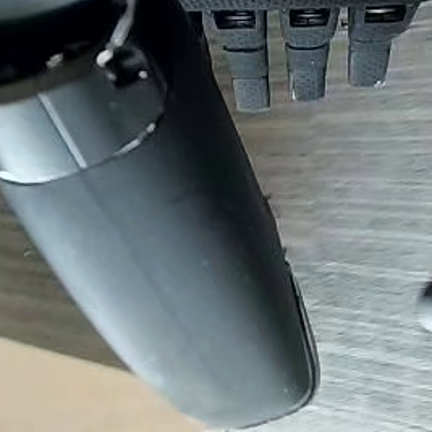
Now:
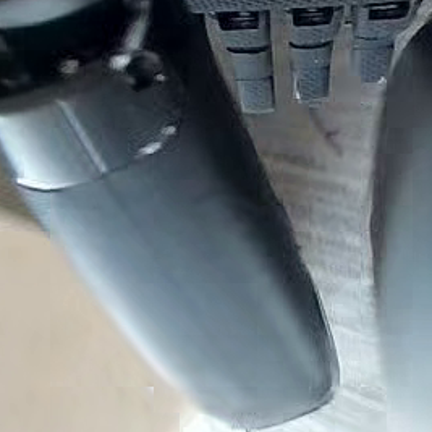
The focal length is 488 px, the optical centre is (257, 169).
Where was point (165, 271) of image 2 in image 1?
moved
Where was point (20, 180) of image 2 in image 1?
on the gripper
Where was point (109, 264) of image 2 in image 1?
moved
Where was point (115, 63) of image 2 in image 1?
moved
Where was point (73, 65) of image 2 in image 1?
on the gripper
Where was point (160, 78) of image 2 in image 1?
on the gripper
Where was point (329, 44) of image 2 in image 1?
on the gripper
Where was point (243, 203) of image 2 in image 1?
on the gripper
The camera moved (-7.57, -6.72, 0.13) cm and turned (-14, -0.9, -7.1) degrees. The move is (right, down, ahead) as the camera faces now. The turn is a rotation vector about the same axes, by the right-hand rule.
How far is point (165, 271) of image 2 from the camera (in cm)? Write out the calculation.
Same point in image 1: it moved, so can't triangulate
Depth by eye ≈ 6.4 cm
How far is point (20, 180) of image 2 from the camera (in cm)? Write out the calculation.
Same point in image 1: it moves with the camera, so can't triangulate
Depth by eye ≈ 5.7 cm
